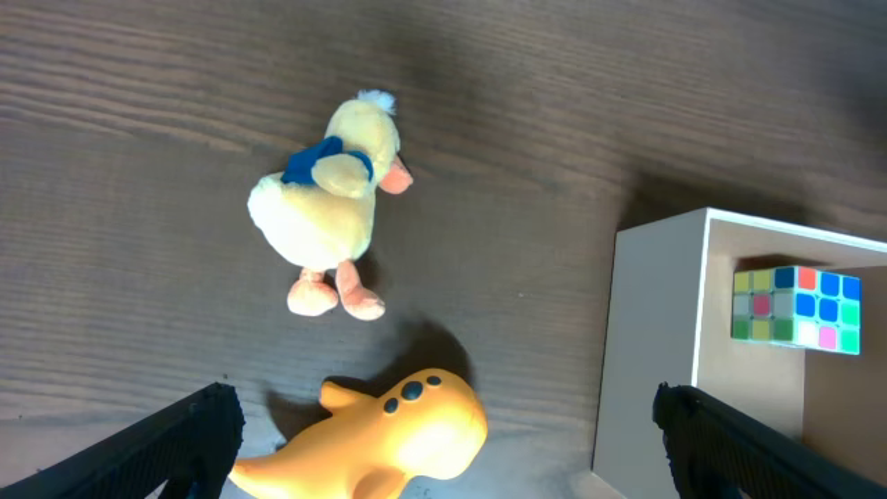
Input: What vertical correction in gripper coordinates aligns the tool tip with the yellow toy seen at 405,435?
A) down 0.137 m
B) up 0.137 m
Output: A)
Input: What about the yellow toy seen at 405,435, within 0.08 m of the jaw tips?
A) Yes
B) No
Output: B)
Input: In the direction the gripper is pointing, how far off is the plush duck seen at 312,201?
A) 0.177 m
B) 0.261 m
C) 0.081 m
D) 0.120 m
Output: A)
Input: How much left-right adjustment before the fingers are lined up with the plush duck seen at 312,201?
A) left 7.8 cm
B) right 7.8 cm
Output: A)
